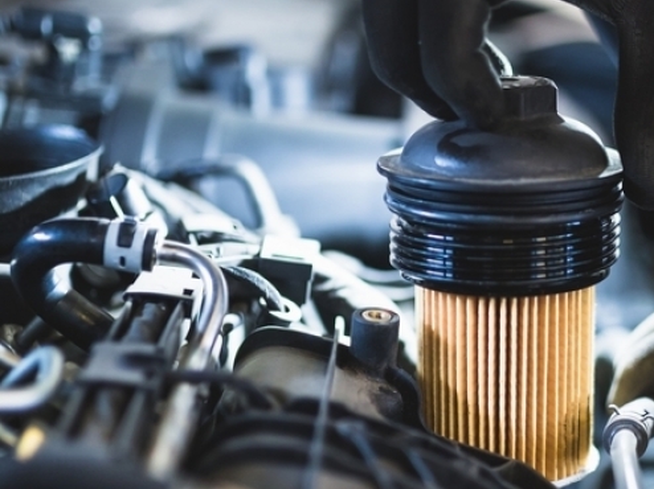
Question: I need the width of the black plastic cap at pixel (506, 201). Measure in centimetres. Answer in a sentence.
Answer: The width of the black plastic cap at pixel (506, 201) is 7.9 centimetres.

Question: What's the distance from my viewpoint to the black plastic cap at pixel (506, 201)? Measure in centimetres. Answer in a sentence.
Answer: The estimated depth of the black plastic cap at pixel (506, 201) from the camera is 62.2 centimetres.

